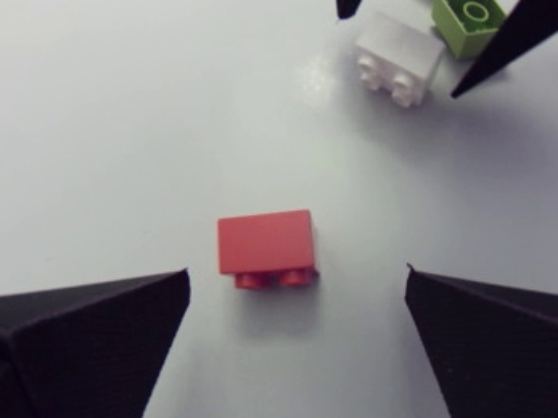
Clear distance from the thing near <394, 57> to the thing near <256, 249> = 60 mm
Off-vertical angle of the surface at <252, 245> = 88 deg
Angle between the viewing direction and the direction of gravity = 17 deg
